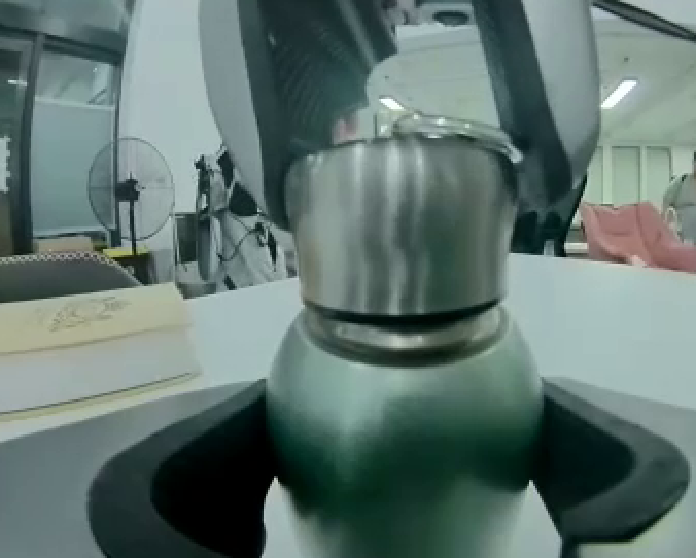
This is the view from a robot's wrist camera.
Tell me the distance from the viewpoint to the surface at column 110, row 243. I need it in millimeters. 2424 mm
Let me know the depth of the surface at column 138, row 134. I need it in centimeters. 251.2 cm
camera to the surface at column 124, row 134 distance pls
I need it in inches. 98.5 in
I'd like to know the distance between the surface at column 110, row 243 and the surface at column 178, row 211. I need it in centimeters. 74.0 cm
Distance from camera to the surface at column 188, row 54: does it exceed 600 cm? No
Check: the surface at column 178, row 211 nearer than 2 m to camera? No
